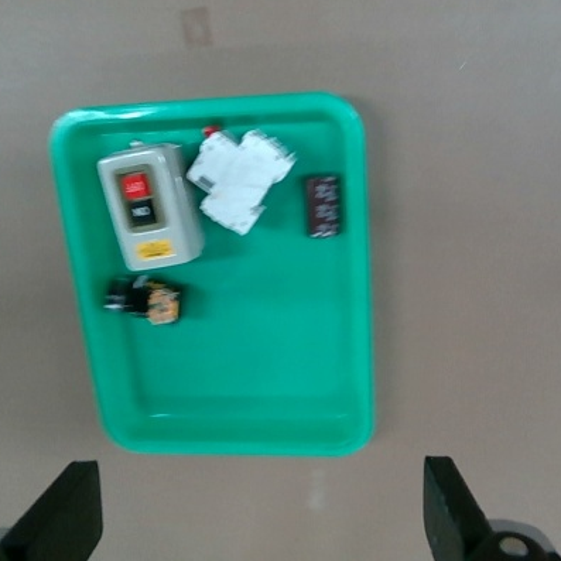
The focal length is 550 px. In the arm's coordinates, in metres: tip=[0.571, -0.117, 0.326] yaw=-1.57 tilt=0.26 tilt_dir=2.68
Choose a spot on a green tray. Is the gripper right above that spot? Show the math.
Green tray: pixel (262, 369)
Spot straight below the gripper: (330, 217)
Error right in the image ≈ -0.069 m
Error up in the image ≈ -0.156 m
Image right, in the arm's axes = (cos(yaw), sin(yaw)) = (cos(-1.57), sin(-1.57)) = (0.001, -1.000)
Image up, in the arm's axes = (-sin(yaw), cos(yaw)) = (1.000, 0.001)
Move = error right * image right + error up * image up = -0.069 * (0.001, -1.000) + (-0.156) * (1.000, 0.001) = (-0.156, 0.069) m
New position = tip + move = (0.571, -0.117) + (-0.156, 0.069) = (0.415, -0.048) m
Length of the move = sqrt((-0.156)^2 + 0.069^2) = 0.171 m
Lined up (within 0.02 m)? 0.171 >= 0.02, so no
